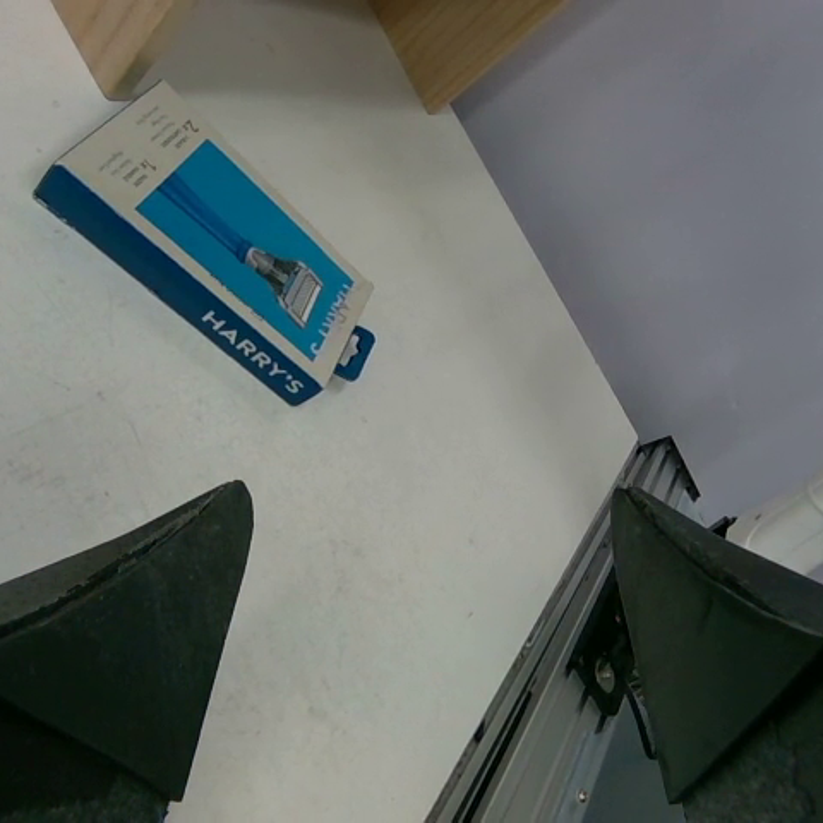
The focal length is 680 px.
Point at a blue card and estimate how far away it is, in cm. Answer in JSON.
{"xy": [203, 239], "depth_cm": 39.8}
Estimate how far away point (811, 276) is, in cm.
74.4
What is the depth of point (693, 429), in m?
0.88
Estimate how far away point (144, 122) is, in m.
0.39
